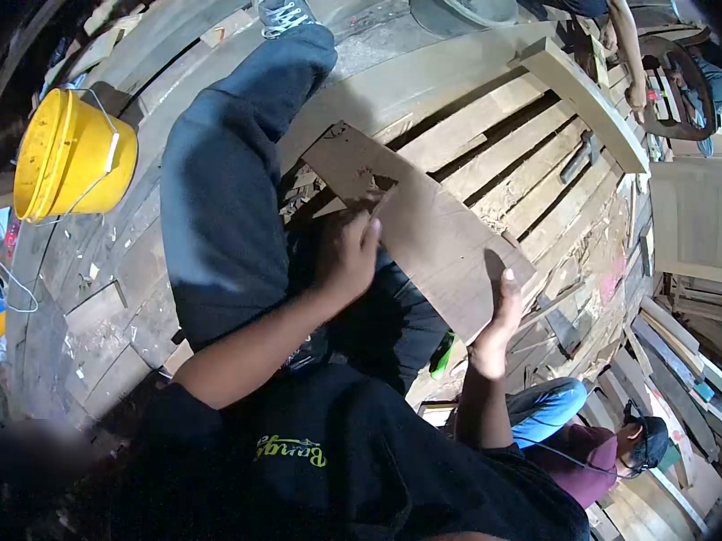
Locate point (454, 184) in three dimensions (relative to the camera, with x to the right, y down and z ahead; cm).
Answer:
(20.5, -19.0, 56.7)

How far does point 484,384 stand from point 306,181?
0.557 meters

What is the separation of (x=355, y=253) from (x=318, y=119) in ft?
1.223

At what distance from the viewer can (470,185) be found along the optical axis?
58.0cm

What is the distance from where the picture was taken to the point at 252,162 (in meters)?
0.287

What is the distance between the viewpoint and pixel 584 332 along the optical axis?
3.127ft

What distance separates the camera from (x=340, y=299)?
33.6 centimetres

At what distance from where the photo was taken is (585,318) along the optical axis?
3.063 feet

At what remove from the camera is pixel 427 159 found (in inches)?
21.80

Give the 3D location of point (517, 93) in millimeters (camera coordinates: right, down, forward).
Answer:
(425, -488, 558)

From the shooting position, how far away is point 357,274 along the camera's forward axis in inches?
13.34

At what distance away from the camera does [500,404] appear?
30.5 centimetres

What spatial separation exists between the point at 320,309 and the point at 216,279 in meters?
0.130

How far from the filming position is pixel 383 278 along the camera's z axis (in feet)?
1.503

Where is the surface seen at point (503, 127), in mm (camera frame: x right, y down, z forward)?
(404, -412, 642)
